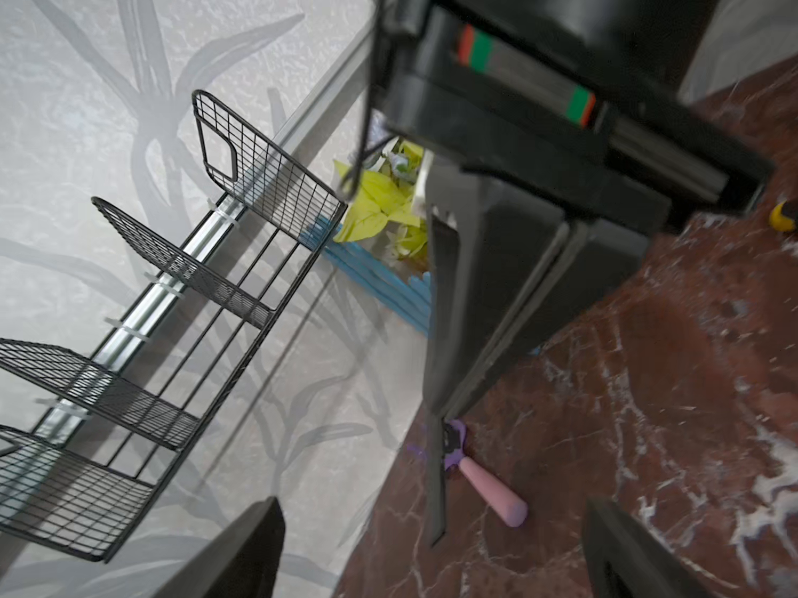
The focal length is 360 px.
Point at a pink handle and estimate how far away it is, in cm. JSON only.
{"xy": [502, 499], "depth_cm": 36.0}
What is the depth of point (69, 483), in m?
0.38
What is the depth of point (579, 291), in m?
0.09
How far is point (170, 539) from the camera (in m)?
0.45
